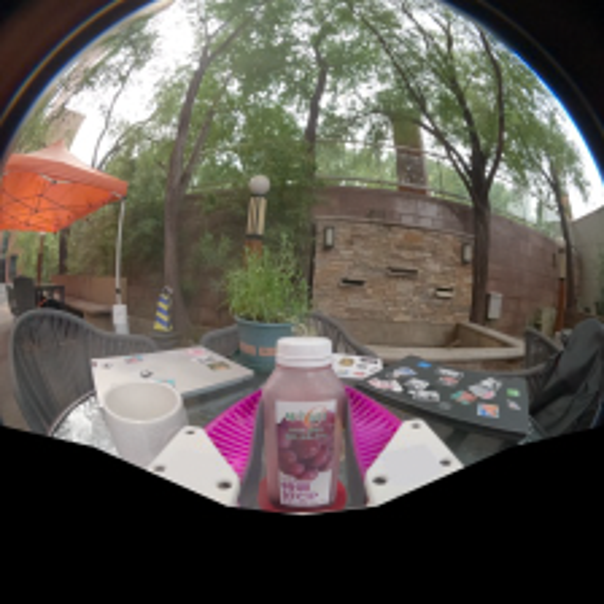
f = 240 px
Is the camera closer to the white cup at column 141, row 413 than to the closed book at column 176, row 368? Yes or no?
yes

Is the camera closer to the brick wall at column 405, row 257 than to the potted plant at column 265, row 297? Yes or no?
no

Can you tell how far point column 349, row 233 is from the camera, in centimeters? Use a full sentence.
The camera sees point column 349, row 233 at a depth of 302.4 cm.

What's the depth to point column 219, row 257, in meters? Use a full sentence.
From where the picture was taken, point column 219, row 257 is about 2.684 m away.

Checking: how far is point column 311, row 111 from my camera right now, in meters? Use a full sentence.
The range from the camera to point column 311, row 111 is 2.566 m.

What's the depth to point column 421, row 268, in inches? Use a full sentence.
The z-distance from the camera to point column 421, row 268 is 118.1 in.

